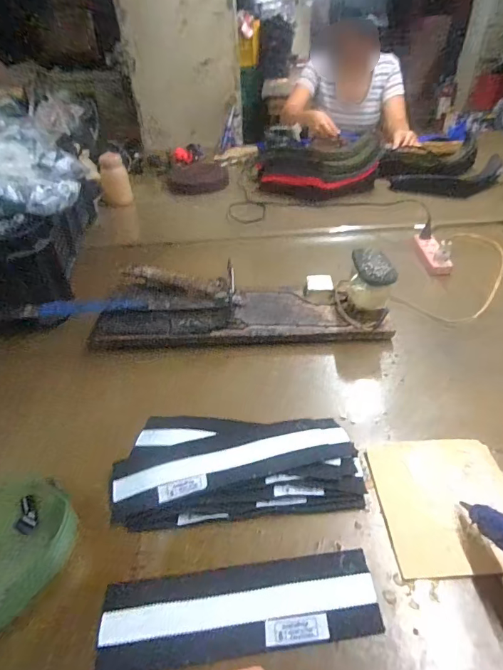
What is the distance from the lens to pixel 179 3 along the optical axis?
1472mm

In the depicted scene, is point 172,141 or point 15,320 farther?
point 172,141

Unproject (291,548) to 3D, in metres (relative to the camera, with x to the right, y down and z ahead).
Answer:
(0.043, 0.235, 0.438)

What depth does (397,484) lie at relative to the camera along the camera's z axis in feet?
1.592

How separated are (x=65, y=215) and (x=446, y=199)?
106.5 cm

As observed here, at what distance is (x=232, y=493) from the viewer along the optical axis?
475mm

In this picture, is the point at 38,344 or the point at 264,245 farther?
the point at 264,245

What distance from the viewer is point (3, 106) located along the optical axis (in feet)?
5.699

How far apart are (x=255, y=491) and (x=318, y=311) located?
35.5cm

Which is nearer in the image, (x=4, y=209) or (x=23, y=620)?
(x=23, y=620)

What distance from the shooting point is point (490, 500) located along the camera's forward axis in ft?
1.505

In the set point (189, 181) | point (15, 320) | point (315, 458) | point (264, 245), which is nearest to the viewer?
point (315, 458)

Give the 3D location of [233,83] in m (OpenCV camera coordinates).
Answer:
(-0.075, -1.037, 1.641)

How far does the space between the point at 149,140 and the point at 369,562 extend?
1.837m

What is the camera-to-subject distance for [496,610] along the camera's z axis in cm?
38.7

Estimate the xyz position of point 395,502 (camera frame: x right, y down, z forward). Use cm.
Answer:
(16.9, 19.8, 46.9)

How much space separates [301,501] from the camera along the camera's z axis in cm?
47.3

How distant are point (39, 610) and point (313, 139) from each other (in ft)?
5.151

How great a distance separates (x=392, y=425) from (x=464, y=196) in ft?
3.113

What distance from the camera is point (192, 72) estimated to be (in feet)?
5.333

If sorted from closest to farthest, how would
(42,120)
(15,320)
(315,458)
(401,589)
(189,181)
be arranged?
(401,589) < (315,458) < (15,320) < (189,181) < (42,120)

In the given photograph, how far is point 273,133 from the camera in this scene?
4.688 ft

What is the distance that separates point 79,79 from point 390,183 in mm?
1713
